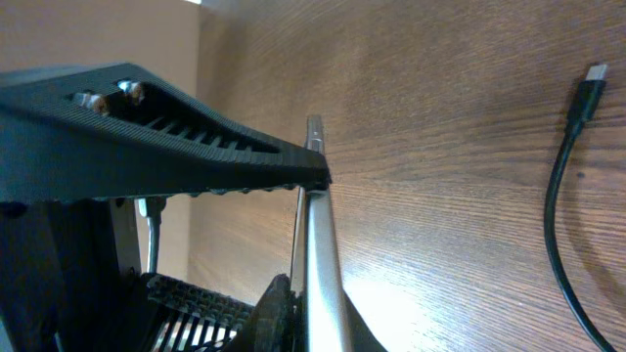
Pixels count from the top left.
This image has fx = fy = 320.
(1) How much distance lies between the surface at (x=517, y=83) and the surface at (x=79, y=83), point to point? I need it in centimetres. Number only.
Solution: 20.6
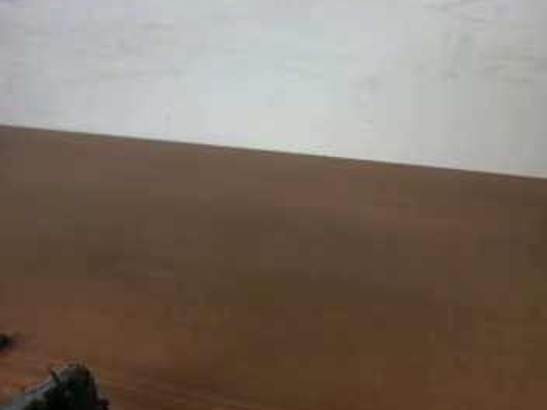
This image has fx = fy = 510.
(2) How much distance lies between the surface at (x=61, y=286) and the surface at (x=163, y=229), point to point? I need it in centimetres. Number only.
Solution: 10.8
